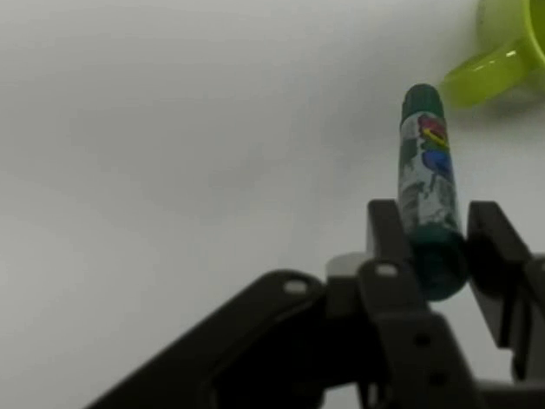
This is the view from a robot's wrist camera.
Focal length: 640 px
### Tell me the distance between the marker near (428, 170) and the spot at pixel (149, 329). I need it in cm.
26.1 cm

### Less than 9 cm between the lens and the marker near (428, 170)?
no

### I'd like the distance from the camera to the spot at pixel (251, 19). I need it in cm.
36.0 cm

